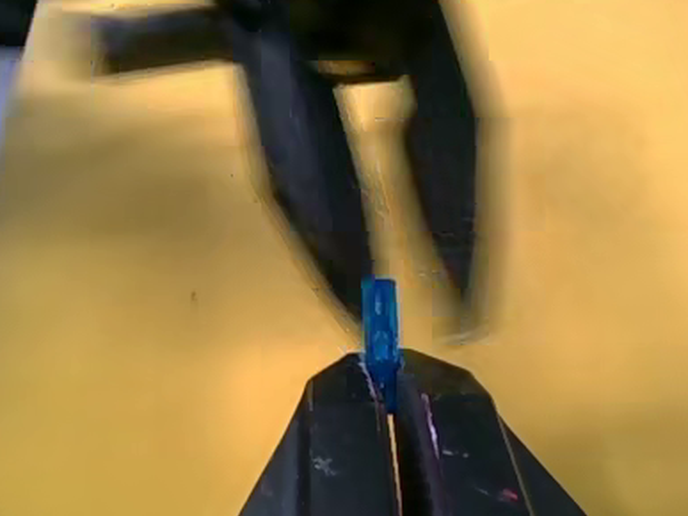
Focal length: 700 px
[INFO] viewer distance to pixel x=466, y=513: 6 centimeters
[INFO] viewer distance to the small blue fuse at x=381, y=319: 10 centimeters
[INFO] viewer distance to pixel x=324, y=112: 13 centimeters
